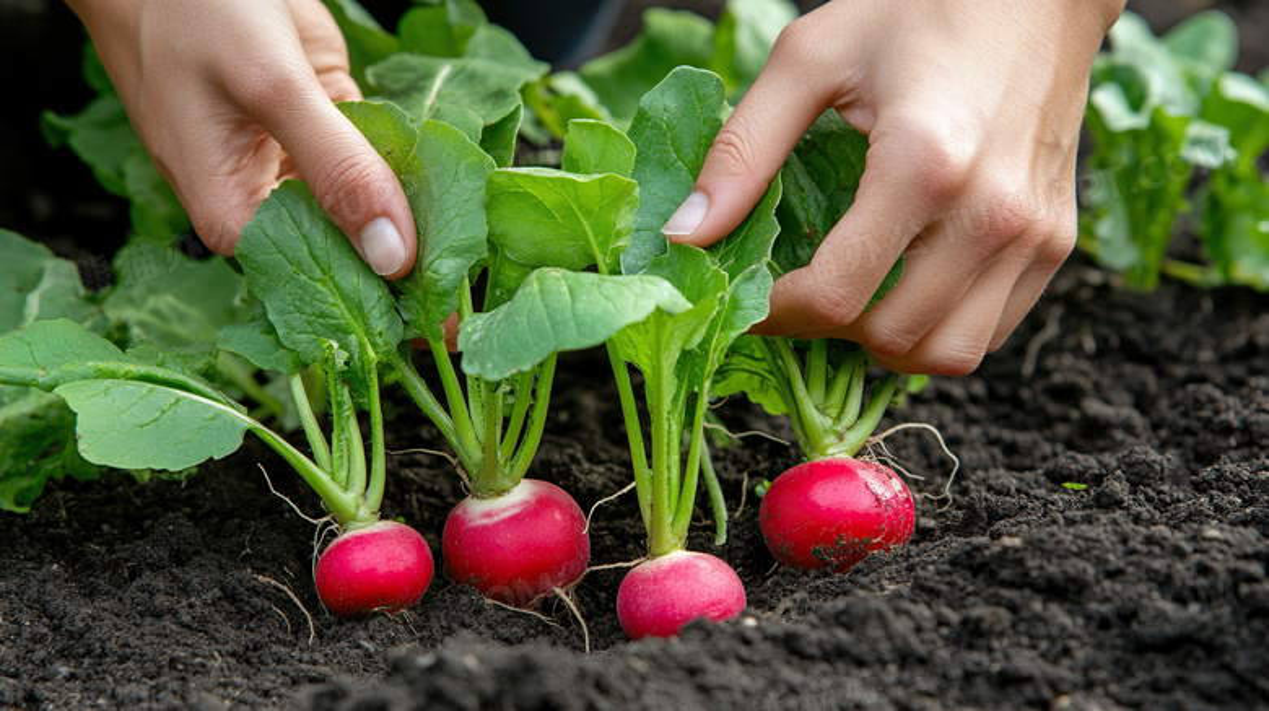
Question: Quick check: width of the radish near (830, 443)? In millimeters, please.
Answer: 53 millimeters.

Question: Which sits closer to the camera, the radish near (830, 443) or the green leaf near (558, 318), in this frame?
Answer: The green leaf.

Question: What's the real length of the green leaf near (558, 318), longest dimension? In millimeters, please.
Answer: 60 millimeters.

